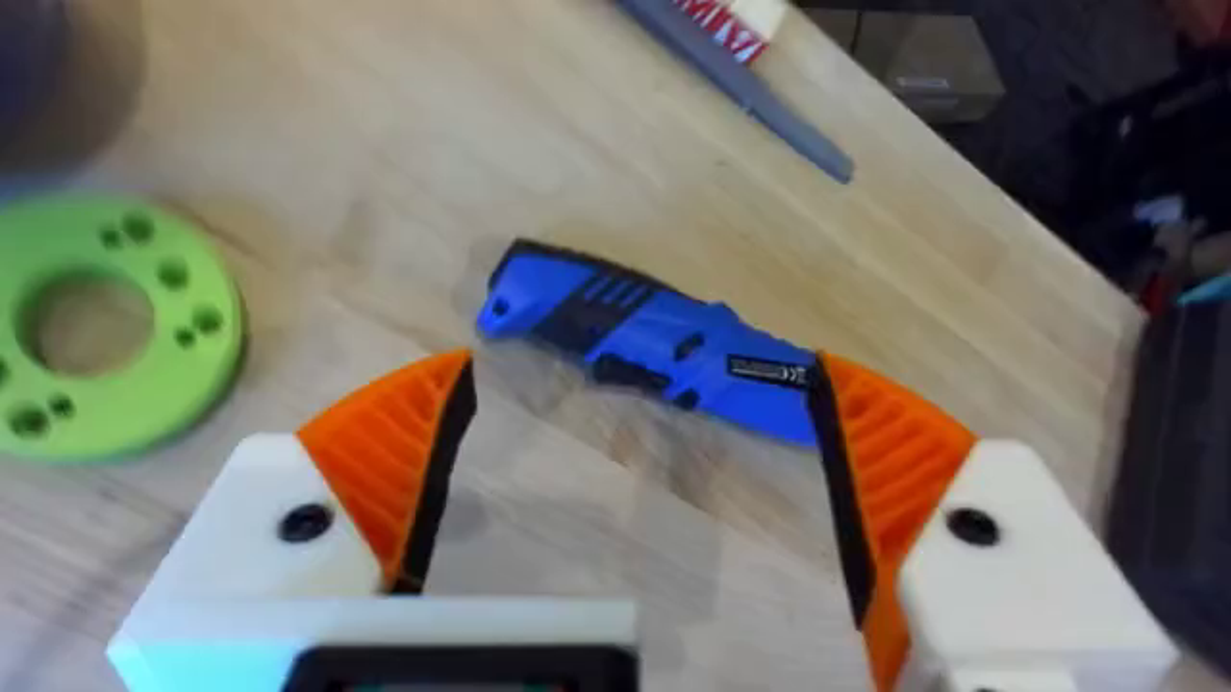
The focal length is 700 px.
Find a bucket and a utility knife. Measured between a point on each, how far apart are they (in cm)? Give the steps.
Bucket: pixel (24, 58), depth ≈ 21.9 cm
Utility knife: pixel (645, 350), depth ≈ 29.8 cm
Offset across the image ≈ 21.7 cm
Depth offset = 29.8 - 21.9 = 7.9 cm
Straight-line distance = sqrt(offset across the image^2 + depth offset^2) = sqrt(21.7^2 + 7.9^2) = 23.1 cm
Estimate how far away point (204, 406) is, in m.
0.25
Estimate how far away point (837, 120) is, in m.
0.44
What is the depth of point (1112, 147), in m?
2.21
